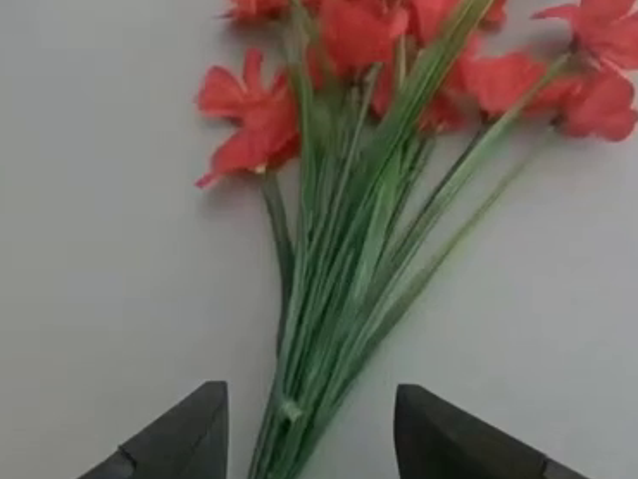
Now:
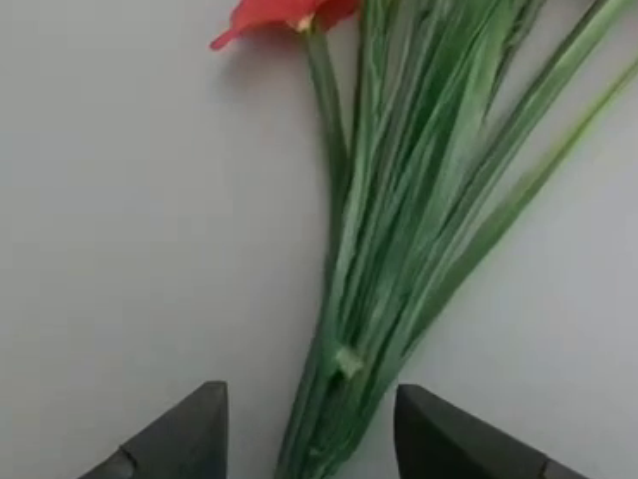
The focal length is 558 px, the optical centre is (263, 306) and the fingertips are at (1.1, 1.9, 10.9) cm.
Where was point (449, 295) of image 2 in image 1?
[366, 361]
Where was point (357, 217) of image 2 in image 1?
[298, 304]
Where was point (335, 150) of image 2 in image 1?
[283, 256]
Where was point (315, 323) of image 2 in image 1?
[272, 377]
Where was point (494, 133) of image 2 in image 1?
[395, 244]
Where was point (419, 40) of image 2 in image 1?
[338, 182]
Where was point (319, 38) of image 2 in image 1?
[272, 179]
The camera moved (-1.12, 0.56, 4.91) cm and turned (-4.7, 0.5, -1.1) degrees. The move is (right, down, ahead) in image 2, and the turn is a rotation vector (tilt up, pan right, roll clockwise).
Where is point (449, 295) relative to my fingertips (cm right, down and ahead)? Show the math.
In image 1: (366, 361)
Lens distortion: small
With the camera's turn undone = (366, 361) rotated by (4.7, -0.5, 1.1) degrees = (360, 317)
Shift in x = 360 - 449 = -89 px
Pixels from centre = 360 - 263 = 97 px
Depth = (focal length * move right - pixels from centre * move ahead) / shift = (558 * (-1.12) - 97 * 4.91) / (-89) = (-624.96 - 476.27) / (-89) = -1101.23 / (-89) = 12.4 cm
Right of the camera = (x - centre x) * depth / focal length = (449 - 263) * 12.4 / 558 = 4.1 cm
Down from the camera = (y - centre y) * depth / focal length = (295 - 306) * 12.4 / 558 = -0.2 cm
From the fingertips = (right, down, depth) - fingertips = (4.1, -0.2, 12.4) - (1.1, 1.9, 10.9) = (3.0, -2.1, 1.5) cm
Would the fingertips close on that exact spot? no
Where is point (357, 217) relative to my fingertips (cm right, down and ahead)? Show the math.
In image 1: (298, 304)
Lens distortion: small
With the camera's turn undone = (298, 304) rotated by (4.7, -0.5, 1.1) degrees = (294, 259)
Shift in x = 294 - 357 = -63 px
Pixels from centre = 294 - 263 = 31 px
Depth = (focal length * move right - pixels from centre * move ahead) / shift = (558 * (-1.12) - 31 * 4.91) / (-63) = (-624.96 - 152.21) / (-63) = -777.17 / (-63) = 12.3 cm
Right of the camera = (x - centre x) * depth / focal length = (357 - 263) * 12.3 / 558 = 2.1 cm
Down from the camera = (y - centre y) * depth / focal length = (217 - 306) * 12.3 / 558 = -2.0 cm
From the fingertips = (right, down, depth) - fingertips = (2.1, -2.0, 12.3) - (1.1, 1.9, 10.9) = (1.0, -3.9, 1.4) cm
Would the fingertips close on that exact spot? no
